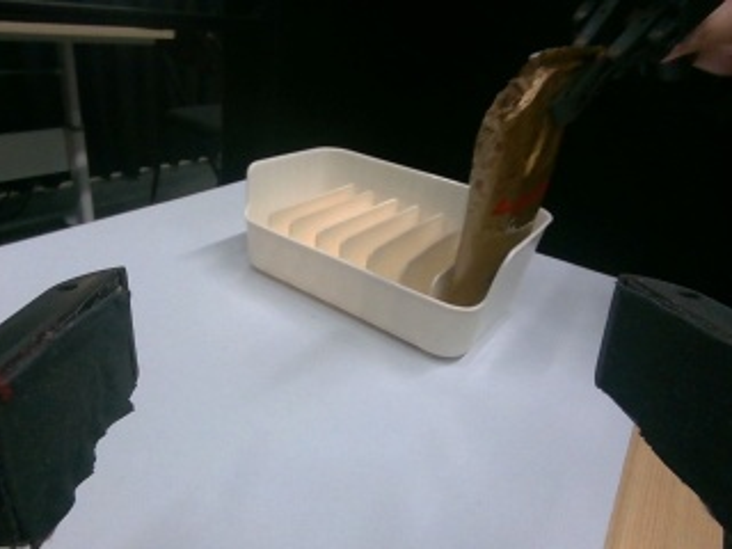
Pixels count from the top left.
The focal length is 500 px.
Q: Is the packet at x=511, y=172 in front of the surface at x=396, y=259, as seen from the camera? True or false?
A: true
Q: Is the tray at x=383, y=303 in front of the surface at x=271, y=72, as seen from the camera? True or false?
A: true
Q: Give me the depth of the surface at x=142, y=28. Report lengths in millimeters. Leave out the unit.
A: 1176
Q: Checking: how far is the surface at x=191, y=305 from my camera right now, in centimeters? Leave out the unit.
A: 38.4
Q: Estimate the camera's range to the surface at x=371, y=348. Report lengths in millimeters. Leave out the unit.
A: 371
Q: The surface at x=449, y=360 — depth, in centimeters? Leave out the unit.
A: 37.5
